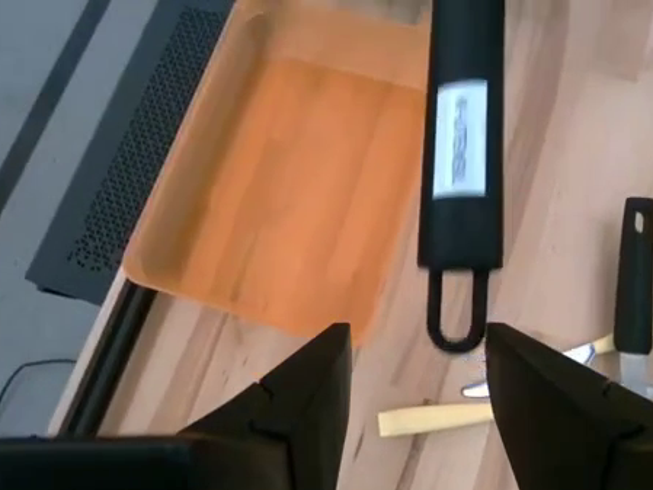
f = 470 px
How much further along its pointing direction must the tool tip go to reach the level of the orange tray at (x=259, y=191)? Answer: The orange tray at (x=259, y=191): 31.6 centimetres.
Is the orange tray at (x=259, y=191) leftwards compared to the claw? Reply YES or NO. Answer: YES
